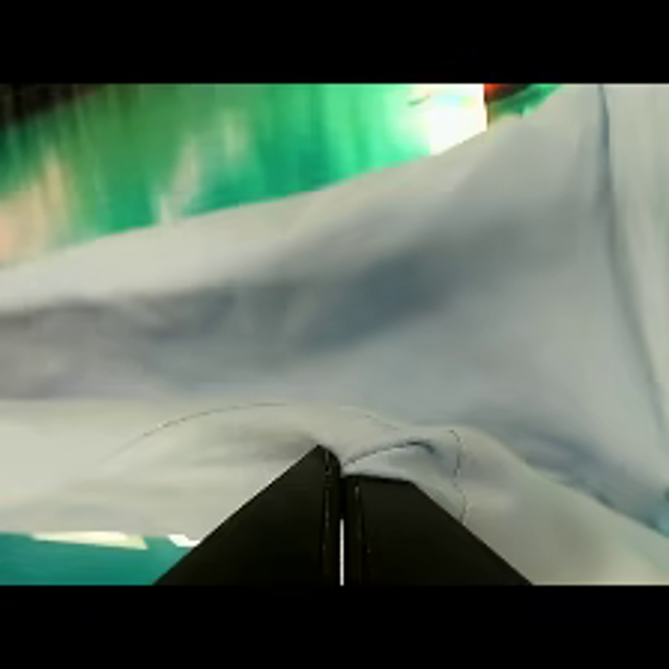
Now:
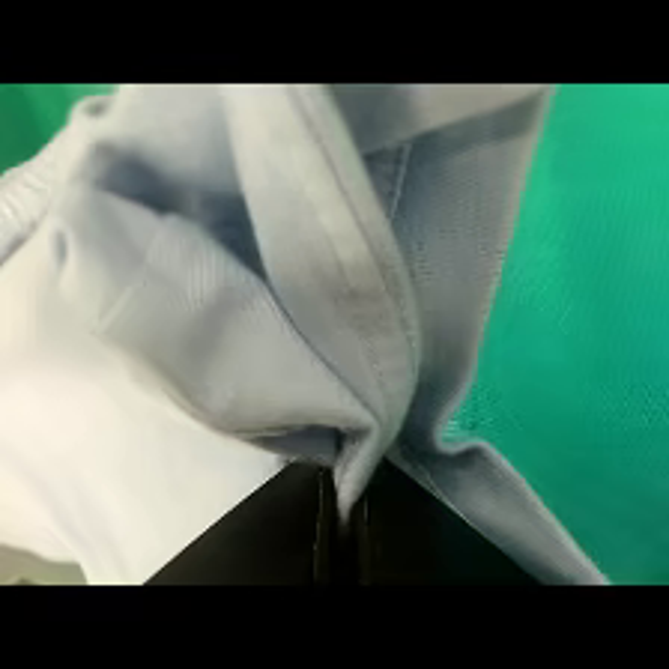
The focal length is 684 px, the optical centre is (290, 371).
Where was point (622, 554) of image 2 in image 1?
out of view
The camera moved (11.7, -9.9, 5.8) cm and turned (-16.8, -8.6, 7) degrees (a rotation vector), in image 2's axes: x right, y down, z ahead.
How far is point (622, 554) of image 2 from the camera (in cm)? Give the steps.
Match in image 1: out of view, so can't triangulate
Depth ≈ 13.3 cm
